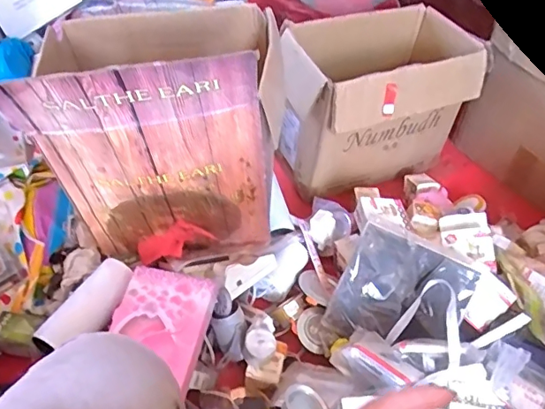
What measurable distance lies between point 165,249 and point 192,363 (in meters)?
0.21

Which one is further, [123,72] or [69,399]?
[123,72]

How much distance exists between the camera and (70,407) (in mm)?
338

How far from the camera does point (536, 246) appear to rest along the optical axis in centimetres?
102.2

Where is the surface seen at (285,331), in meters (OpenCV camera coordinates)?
(0.023, 0.225, 0.906)

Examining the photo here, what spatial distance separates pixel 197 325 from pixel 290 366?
0.628 ft

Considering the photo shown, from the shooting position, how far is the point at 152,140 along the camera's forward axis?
25.76 inches

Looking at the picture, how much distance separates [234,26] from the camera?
79.3 centimetres

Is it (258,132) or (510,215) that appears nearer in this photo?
(258,132)

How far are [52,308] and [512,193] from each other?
1.04m

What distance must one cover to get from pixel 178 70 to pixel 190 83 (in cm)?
2.8

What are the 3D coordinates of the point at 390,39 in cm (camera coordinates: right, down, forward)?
(26.9, -37.7, 116.4)

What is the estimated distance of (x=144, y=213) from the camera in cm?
79.0

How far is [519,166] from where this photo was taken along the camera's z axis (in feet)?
3.87

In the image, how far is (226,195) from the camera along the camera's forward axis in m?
0.79

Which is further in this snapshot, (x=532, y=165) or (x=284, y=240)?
(x=532, y=165)

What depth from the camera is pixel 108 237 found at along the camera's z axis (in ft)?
2.89

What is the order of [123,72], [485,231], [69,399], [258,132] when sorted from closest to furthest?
[69,399] → [123,72] → [258,132] → [485,231]

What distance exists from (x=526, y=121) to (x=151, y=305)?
87.9 cm

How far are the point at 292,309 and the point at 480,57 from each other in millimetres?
618

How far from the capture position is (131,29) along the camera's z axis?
2.440ft

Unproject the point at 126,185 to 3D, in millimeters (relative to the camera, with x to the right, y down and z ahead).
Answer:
(-208, -28, 716)

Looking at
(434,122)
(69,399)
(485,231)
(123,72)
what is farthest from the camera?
(434,122)
